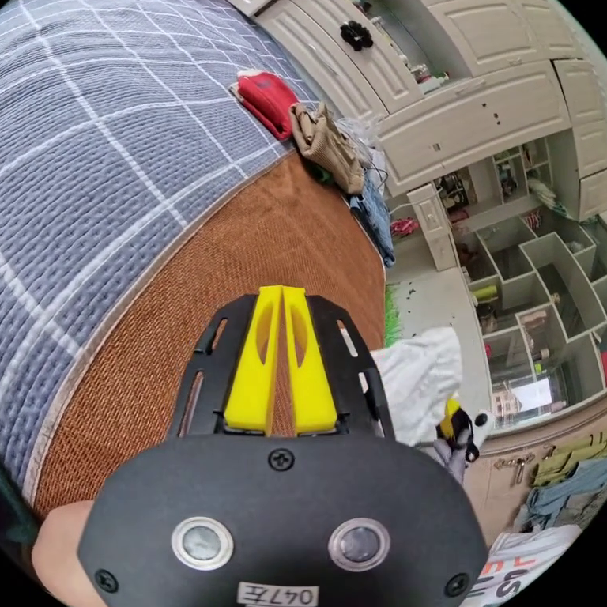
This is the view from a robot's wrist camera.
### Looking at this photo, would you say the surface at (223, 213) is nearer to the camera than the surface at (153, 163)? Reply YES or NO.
NO

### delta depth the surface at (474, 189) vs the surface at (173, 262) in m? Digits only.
2.10

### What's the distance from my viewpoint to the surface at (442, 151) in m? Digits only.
1.55

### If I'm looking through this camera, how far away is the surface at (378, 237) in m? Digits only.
1.33

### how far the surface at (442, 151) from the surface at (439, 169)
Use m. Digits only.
0.19

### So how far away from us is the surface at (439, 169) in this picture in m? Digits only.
1.69

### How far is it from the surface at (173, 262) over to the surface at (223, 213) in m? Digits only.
0.18

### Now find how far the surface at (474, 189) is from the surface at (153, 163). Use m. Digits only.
3.76

